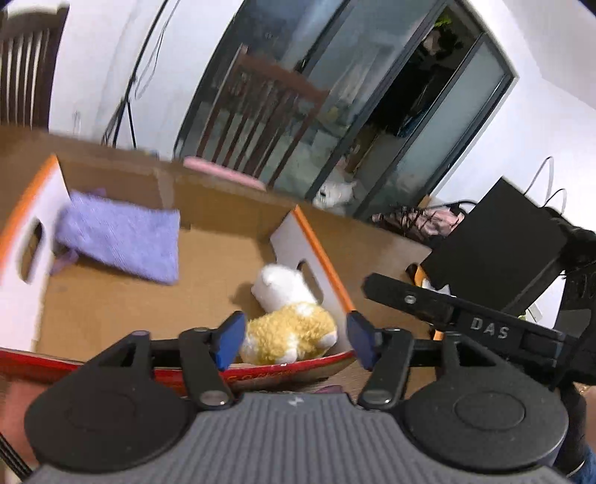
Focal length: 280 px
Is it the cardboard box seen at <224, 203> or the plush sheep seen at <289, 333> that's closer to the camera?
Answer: Closer: the plush sheep
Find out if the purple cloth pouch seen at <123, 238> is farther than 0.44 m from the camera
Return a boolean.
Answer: False
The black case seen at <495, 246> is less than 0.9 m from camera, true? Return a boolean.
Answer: True
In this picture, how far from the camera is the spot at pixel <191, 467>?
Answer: Looks like 0.035 m.
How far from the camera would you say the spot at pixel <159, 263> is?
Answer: Looks like 0.267 m.
